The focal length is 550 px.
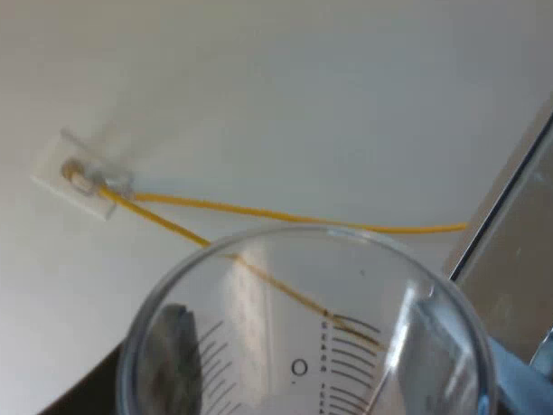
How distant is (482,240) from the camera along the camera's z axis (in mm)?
195

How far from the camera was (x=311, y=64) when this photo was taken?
0.890 meters

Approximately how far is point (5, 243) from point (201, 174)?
0.997ft

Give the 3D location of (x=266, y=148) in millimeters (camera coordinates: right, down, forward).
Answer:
(-17, -95, 891)

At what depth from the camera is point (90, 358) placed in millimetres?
875

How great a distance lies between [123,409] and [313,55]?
0.860m

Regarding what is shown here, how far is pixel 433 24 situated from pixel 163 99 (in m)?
0.467

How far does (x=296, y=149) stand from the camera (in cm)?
90.4

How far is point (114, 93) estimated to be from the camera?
2.733ft

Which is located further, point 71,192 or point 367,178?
point 367,178

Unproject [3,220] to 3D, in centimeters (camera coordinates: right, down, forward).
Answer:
(-40.0, 1.9, 81.5)

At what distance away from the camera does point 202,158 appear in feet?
2.855

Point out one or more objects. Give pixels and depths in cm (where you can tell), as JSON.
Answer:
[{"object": "wall socket", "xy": [77, 176], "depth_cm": 80.4}, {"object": "clear measuring glass", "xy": [303, 352]}]

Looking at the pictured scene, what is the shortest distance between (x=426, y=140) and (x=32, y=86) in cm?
63.3

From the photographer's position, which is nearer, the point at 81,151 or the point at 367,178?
the point at 81,151

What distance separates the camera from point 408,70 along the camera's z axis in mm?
935

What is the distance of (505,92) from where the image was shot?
915 millimetres
